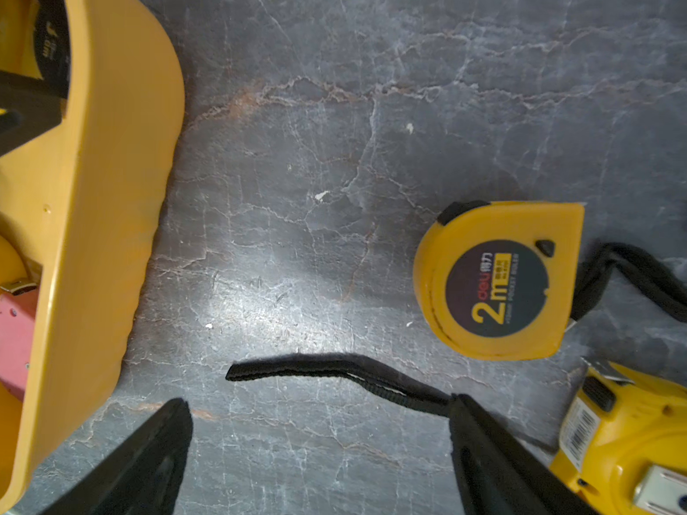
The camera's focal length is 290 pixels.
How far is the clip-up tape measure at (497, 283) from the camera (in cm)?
10.5
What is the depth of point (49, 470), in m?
0.222
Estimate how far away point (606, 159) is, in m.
0.117
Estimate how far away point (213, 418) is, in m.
0.182
